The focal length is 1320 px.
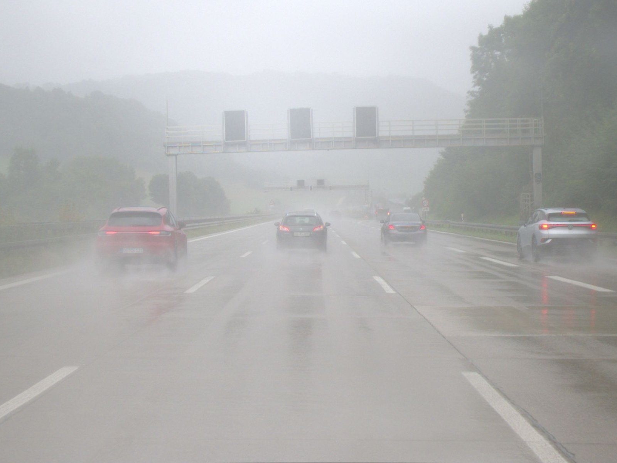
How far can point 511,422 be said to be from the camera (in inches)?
380

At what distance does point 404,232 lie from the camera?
56264 millimetres

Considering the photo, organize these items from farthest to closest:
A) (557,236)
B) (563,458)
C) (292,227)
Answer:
1. (292,227)
2. (557,236)
3. (563,458)

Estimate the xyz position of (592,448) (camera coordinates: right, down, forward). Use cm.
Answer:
(183, 139, 853)

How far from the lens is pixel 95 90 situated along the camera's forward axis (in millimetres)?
27798

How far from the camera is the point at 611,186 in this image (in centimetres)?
6136

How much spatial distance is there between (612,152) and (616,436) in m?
49.6

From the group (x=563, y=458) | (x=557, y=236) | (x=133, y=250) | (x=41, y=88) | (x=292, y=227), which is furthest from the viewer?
(x=292, y=227)

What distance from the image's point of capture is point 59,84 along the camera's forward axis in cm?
2772

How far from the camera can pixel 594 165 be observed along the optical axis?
2430 inches

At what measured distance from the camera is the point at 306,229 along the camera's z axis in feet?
147

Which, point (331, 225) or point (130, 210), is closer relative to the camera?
point (130, 210)

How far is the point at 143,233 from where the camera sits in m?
30.2

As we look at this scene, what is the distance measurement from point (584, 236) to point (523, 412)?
2765 centimetres

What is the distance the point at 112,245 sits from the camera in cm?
2793

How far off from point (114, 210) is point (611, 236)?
1550 centimetres

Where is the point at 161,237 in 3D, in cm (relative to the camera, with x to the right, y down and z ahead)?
(-336, 14, 3024)

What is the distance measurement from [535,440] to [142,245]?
71.1 feet

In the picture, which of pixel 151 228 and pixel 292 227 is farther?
pixel 292 227

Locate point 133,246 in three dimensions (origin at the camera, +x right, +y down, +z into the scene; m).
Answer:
(-3.98, 0.33, 30.09)

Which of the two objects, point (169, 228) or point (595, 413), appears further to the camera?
point (169, 228)

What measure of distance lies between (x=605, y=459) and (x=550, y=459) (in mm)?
348

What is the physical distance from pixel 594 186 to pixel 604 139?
2339mm
